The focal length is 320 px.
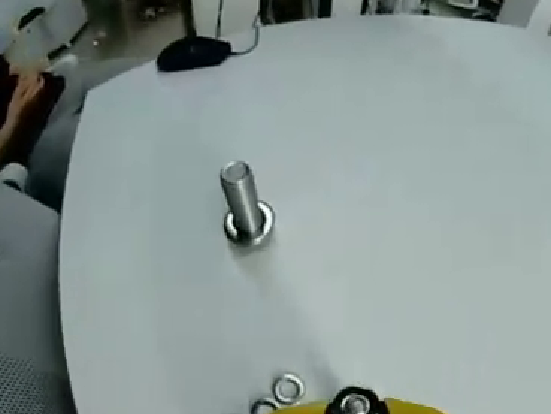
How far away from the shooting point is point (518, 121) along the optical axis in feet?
0.993

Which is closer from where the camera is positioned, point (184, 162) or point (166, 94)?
point (184, 162)

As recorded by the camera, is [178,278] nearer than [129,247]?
Yes

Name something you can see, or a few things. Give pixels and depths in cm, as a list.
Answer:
- stud (242,199): 19.0 cm

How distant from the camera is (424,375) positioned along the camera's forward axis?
0.518 ft

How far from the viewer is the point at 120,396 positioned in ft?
0.561

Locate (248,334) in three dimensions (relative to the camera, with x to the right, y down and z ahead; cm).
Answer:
(-1.9, 7.9, 19.0)

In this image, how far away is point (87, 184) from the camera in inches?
11.66

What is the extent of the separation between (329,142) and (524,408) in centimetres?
27.3

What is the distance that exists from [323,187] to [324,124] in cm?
8.1

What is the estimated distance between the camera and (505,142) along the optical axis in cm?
27.8

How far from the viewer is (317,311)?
193mm

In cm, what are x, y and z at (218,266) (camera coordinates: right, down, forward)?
(-4.1, 4.1, 22.1)

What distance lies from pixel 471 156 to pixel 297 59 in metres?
0.254

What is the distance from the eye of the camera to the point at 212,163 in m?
0.284

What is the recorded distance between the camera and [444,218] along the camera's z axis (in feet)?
0.739

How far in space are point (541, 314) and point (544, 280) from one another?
33mm

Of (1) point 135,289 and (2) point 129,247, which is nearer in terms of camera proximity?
(1) point 135,289
